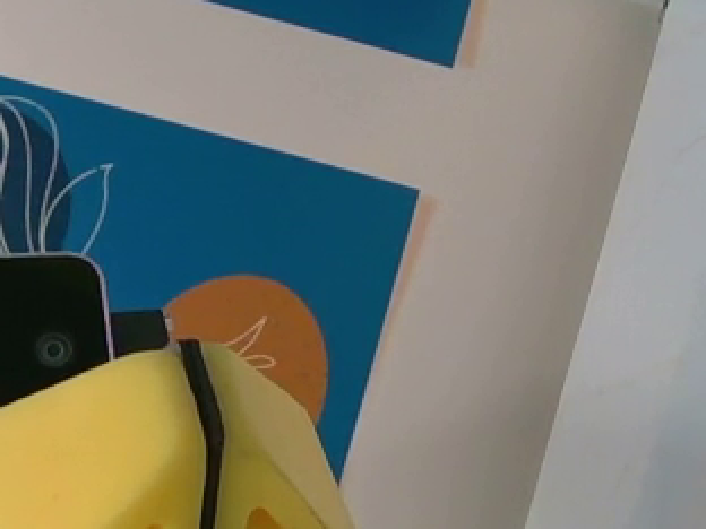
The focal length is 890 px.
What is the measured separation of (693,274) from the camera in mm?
560

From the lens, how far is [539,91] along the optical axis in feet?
2.621

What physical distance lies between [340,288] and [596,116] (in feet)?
0.862

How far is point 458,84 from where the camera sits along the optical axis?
78.9 centimetres

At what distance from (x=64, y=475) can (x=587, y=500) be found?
0.558 m

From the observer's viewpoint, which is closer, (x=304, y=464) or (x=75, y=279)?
(x=304, y=464)

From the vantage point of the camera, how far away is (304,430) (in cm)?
10.8

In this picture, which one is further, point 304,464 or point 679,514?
point 679,514

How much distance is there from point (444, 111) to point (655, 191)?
0.204m

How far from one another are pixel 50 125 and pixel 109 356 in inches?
23.68

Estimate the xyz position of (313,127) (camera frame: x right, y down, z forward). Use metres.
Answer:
(-0.036, -0.115, 0.766)

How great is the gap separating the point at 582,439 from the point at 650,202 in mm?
169

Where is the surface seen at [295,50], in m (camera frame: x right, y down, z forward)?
(-0.051, -0.181, 0.771)

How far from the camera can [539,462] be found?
0.767m

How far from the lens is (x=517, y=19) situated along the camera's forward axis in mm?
803

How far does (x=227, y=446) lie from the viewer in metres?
0.082

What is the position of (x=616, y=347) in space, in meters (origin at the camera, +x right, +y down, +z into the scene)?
(0.174, 0.057, 0.628)

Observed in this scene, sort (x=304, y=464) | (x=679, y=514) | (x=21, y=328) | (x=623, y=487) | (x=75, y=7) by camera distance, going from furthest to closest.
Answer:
1. (x=75, y=7)
2. (x=623, y=487)
3. (x=679, y=514)
4. (x=21, y=328)
5. (x=304, y=464)

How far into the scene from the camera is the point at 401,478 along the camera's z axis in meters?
0.746

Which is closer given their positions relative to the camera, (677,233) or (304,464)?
(304,464)

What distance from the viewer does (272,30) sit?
0.769 meters

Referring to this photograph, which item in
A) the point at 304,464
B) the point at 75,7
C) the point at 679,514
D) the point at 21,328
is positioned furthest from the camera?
the point at 75,7

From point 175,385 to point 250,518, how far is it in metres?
0.015
